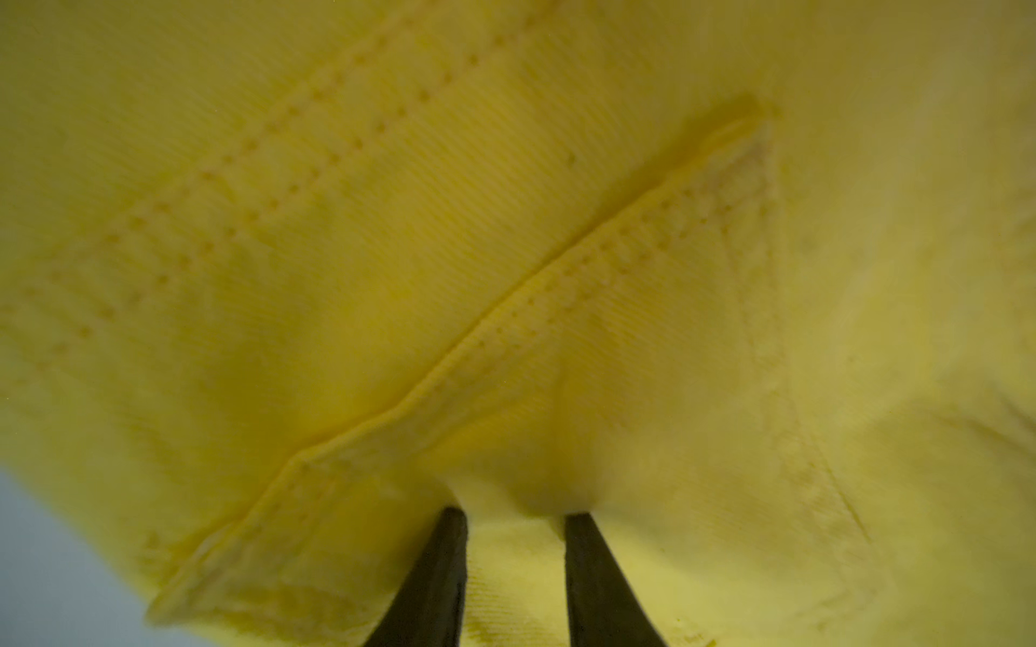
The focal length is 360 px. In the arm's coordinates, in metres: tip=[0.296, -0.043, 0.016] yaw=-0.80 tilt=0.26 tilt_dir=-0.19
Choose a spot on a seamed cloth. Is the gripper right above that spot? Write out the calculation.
Seamed cloth: pixel (393, 252)
Spot straight below the gripper: (513, 531)
Offset right in the image: about -0.023 m
Offset up in the image: about 0.068 m
Image right, in the arm's axes = (cos(yaw), sin(yaw)) = (cos(-0.80), sin(-0.80)) = (0.697, -0.717)
Image up, in the arm's axes = (-sin(yaw), cos(yaw)) = (0.717, 0.697)
Move = offset right * image right + offset up * image up = -0.023 * (0.697, -0.717) + 0.068 * (0.717, 0.697) = (0.033, 0.064) m
New position = tip + move = (0.296, -0.043) + (0.033, 0.064) = (0.329, 0.021) m
Distance to move = sqrt(0.033^2 + 0.064^2) = 0.072 m
Lined up (within 0.02 m)? 0.072 >= 0.02, so no
